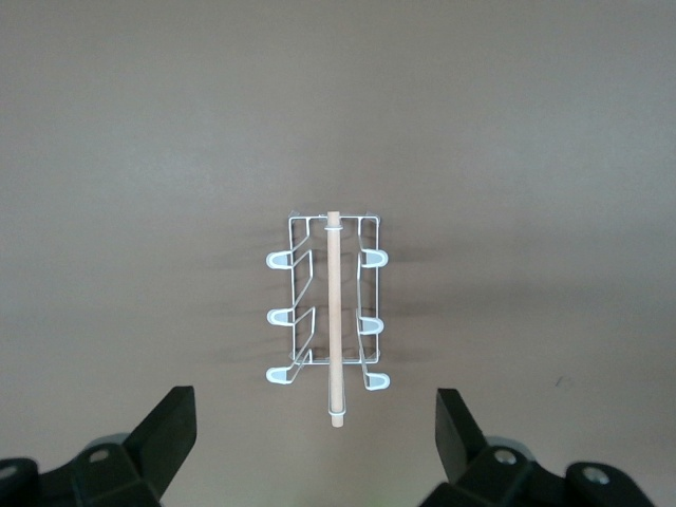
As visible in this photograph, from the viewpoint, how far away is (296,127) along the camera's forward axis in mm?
596

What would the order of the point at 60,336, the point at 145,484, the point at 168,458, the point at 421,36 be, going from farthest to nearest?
the point at 60,336
the point at 421,36
the point at 168,458
the point at 145,484

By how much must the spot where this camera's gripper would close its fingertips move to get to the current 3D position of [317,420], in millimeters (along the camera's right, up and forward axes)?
(-28, -202, 499)

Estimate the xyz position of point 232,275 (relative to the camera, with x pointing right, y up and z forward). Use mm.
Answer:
(-166, -26, 627)

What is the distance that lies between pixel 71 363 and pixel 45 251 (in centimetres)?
18.0

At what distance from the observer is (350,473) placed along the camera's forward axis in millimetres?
677

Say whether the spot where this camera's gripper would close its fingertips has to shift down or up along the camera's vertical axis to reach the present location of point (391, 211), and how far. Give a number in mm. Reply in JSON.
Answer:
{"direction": "up", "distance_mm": 132}

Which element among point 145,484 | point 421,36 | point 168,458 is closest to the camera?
point 145,484

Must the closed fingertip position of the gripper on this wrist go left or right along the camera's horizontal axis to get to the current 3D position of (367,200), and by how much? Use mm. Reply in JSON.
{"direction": "right", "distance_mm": 49}

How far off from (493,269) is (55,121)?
0.687 metres

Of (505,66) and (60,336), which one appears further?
(60,336)

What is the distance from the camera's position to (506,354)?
650mm

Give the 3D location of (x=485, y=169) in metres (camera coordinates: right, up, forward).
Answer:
(0.214, 0.132, 0.607)

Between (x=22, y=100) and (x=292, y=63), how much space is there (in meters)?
0.392

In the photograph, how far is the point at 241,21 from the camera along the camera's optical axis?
57.4cm

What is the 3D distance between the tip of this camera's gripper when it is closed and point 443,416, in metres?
0.050

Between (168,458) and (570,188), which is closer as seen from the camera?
(168,458)

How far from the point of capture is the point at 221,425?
2.171ft

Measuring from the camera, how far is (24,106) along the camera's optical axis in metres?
0.587

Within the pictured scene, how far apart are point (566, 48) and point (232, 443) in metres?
0.791

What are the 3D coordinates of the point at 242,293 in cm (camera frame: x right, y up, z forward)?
(-15.2, -5.4, 63.1)

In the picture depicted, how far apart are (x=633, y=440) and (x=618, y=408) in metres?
0.065

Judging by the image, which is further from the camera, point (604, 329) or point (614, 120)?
point (604, 329)

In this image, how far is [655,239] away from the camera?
62.6 cm

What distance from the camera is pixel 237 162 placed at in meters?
0.602

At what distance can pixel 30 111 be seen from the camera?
58.8 centimetres

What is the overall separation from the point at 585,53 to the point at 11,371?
99.7 cm
